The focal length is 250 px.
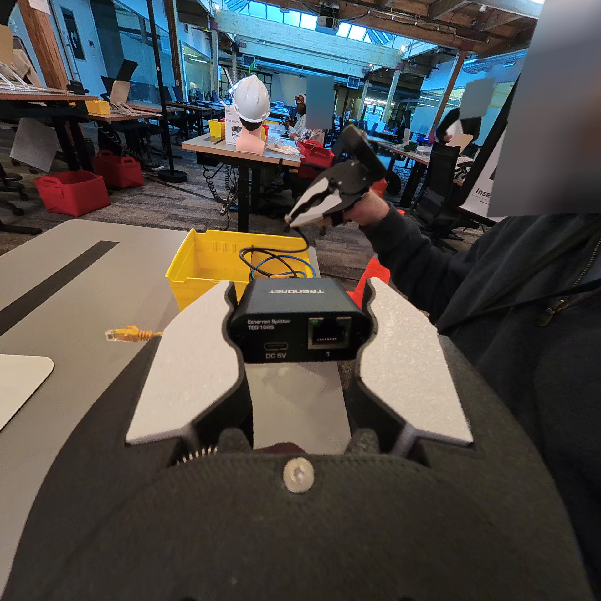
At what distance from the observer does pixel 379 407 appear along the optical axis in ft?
0.215

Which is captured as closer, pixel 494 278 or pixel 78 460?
pixel 78 460

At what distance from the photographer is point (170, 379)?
0.239ft

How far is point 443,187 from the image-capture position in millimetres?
2249

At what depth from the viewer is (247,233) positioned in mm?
620

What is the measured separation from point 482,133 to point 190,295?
5253mm

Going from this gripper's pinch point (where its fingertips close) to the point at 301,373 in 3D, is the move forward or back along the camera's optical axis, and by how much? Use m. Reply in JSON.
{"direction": "forward", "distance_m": 0.301}

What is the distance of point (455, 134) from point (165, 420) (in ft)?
12.322

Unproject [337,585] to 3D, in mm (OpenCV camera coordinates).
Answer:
(5, 42, 37)

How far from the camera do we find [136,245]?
702 mm

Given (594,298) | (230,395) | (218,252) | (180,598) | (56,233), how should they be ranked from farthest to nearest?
(56,233) → (218,252) → (594,298) → (230,395) → (180,598)

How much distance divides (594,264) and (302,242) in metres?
0.503

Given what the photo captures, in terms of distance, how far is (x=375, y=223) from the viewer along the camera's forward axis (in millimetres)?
502

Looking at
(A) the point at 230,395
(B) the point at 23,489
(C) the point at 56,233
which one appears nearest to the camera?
(A) the point at 230,395

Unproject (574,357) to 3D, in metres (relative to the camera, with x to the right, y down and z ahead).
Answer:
(0.242, 0.050, 0.223)

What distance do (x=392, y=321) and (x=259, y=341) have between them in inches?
1.99

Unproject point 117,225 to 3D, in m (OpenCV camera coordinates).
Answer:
(-0.563, -0.229, 0.774)

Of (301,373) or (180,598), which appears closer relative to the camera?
(180,598)

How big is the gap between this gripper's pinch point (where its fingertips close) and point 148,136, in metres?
4.813

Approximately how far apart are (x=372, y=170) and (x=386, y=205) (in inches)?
3.40

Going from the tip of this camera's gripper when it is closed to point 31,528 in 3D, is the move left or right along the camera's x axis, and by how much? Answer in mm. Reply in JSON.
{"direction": "left", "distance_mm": 49}

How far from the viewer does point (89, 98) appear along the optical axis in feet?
7.272

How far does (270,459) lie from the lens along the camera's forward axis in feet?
0.171

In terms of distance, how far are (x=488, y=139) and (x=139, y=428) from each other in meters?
0.783

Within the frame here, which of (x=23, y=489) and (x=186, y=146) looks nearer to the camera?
(x=23, y=489)

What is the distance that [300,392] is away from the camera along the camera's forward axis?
41.5cm

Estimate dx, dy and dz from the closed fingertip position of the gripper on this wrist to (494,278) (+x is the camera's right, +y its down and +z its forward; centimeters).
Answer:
(25.3, -1.9, 18.5)
